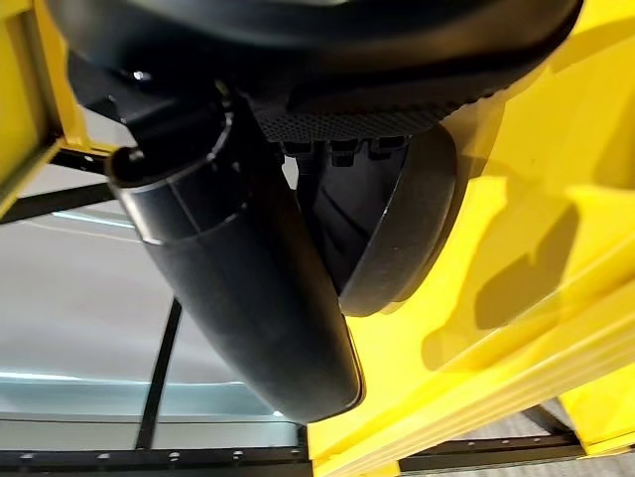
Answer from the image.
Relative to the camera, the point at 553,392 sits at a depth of 0.115 m.
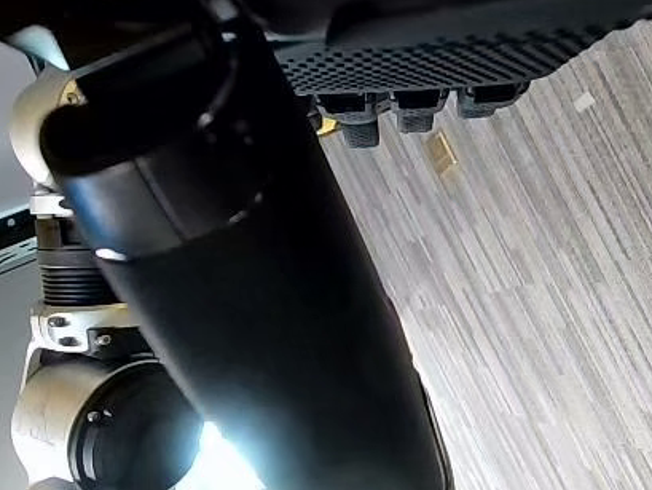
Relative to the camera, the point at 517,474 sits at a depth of 1.671 m.
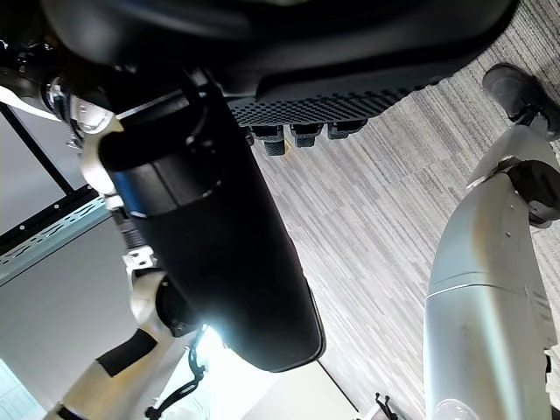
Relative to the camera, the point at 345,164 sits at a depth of 1.040 m.
